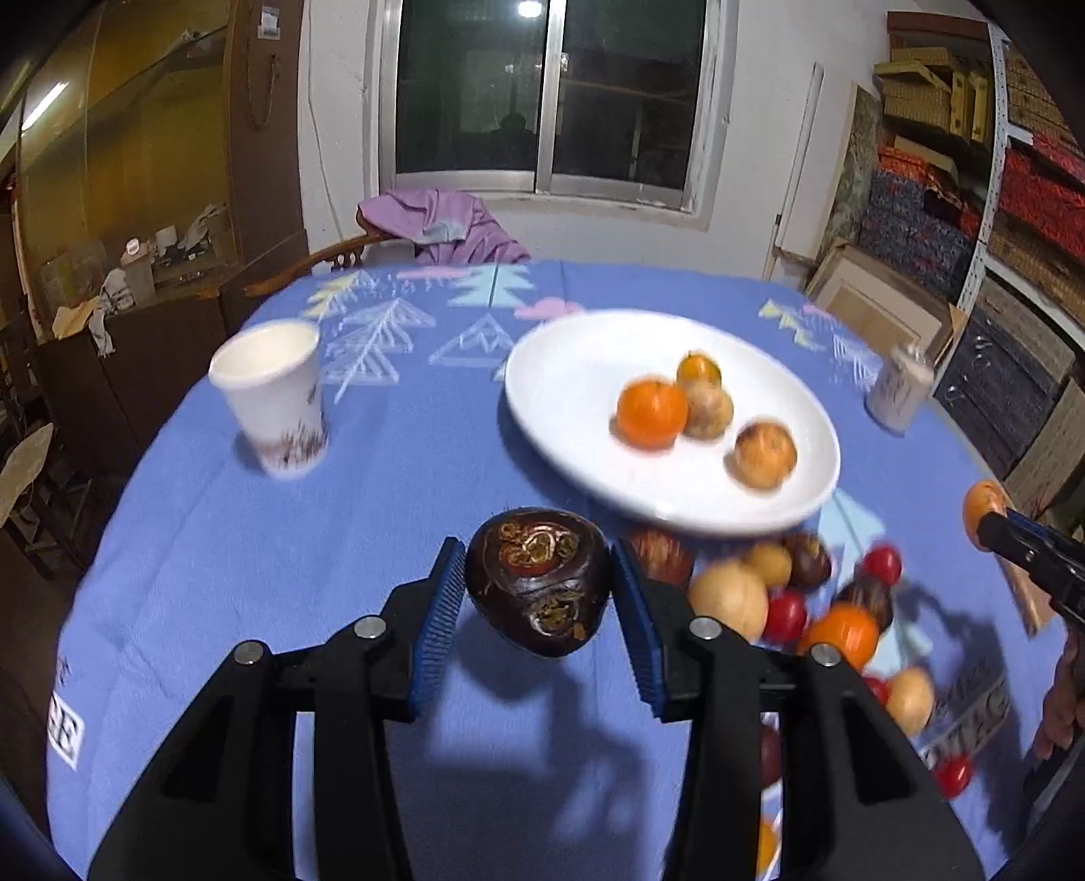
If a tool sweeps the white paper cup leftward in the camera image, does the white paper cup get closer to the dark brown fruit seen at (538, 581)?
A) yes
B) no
B) no
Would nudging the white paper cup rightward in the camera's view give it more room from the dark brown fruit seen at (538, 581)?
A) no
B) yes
A) no
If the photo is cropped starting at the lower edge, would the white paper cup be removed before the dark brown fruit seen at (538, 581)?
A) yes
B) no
B) no
